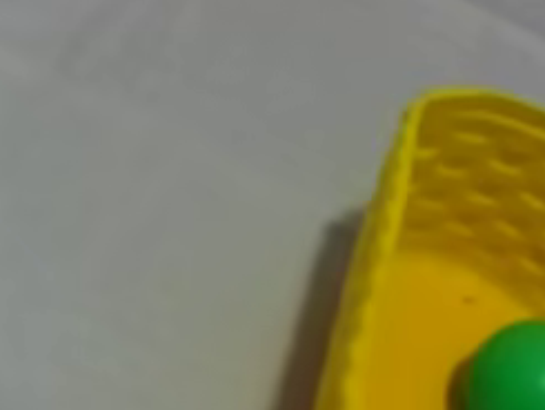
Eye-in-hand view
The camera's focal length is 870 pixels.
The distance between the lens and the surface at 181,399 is 13.1 inches.
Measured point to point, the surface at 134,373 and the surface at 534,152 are 7.7 inches apart.
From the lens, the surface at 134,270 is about 14.2 inches away.
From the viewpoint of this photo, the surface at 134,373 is 13.1 inches away.
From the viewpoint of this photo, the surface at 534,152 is 14.5 inches away.
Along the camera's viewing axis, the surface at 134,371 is 13.1 inches out.
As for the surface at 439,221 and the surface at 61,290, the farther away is the surface at 439,221.
